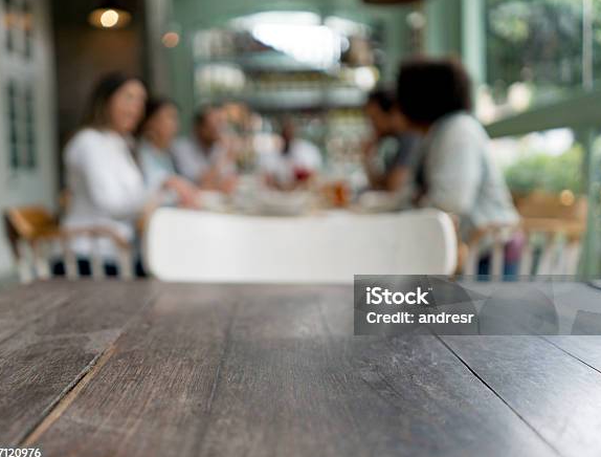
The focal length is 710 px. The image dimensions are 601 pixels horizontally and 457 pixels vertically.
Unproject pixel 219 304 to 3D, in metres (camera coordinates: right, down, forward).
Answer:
(-0.13, 0.12, 1.12)

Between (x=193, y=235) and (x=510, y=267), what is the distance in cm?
168

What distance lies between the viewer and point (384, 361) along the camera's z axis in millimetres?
737

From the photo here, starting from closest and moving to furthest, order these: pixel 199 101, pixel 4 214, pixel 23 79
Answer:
pixel 4 214, pixel 23 79, pixel 199 101

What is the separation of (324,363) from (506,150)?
432 cm

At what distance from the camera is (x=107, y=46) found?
7.55 metres

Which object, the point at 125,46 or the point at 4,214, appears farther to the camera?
the point at 125,46

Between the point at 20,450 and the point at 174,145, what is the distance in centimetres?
559

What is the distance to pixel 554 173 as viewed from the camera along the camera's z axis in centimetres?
375

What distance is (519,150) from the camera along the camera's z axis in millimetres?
4450

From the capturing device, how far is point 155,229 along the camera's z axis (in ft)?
5.54

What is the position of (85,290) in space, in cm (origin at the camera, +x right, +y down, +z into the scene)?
(-38, 11, 125)

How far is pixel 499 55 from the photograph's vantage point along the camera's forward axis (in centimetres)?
512

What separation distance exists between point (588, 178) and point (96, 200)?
2.25m

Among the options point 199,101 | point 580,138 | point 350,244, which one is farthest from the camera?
point 199,101

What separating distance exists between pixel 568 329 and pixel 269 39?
28.3 ft

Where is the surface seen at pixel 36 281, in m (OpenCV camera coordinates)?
(-0.51, 0.10, 1.37)

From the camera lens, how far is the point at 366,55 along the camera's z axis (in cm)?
677

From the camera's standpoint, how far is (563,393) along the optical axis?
2.04ft

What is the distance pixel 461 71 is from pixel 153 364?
2.83 meters

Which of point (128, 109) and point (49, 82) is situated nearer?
point (128, 109)

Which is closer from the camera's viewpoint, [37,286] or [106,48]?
[37,286]

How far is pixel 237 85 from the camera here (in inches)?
359
